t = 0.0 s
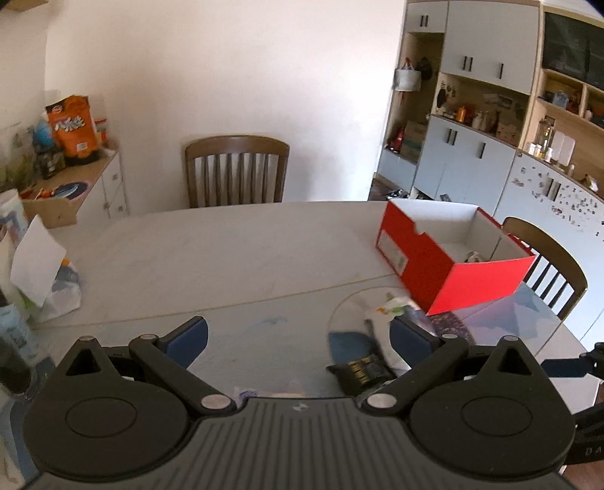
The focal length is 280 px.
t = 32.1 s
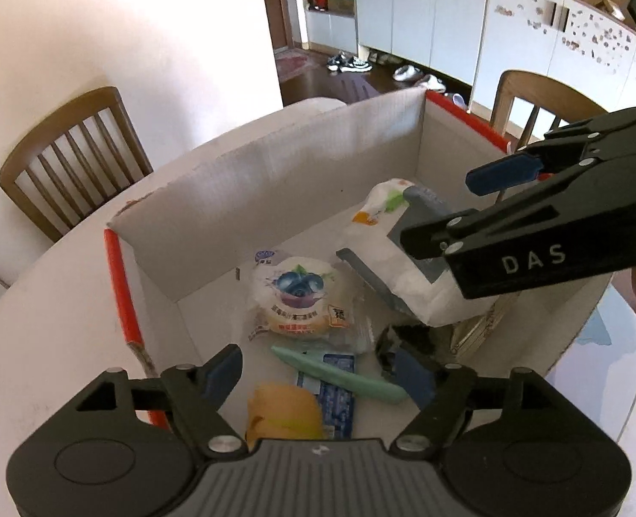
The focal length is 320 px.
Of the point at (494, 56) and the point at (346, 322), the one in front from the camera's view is the point at (346, 322).
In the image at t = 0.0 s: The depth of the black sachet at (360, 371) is 11.4 in.
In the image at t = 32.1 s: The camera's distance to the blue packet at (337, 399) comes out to 7.6 in.
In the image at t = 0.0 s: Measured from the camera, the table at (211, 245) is 19.4 in away.
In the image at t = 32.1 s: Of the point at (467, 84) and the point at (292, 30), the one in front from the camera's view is the point at (467, 84).
